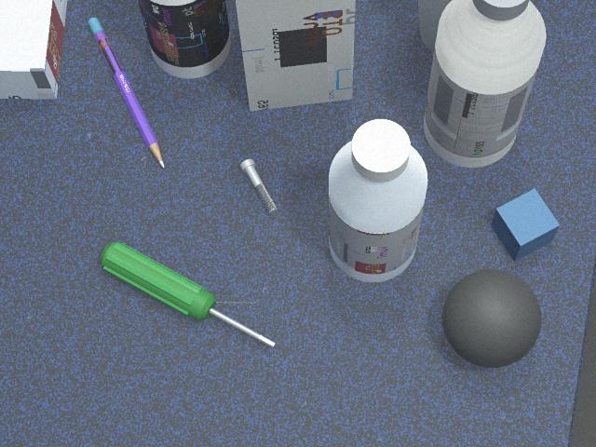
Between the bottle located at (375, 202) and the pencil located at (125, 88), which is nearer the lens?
bottle
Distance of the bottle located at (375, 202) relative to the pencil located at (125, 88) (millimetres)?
223
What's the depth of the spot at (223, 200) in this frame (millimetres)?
781
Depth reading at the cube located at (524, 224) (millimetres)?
741
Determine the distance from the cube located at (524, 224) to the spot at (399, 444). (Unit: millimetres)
149
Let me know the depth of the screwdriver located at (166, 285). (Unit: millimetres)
741
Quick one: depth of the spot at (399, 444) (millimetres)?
722
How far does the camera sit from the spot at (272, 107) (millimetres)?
802
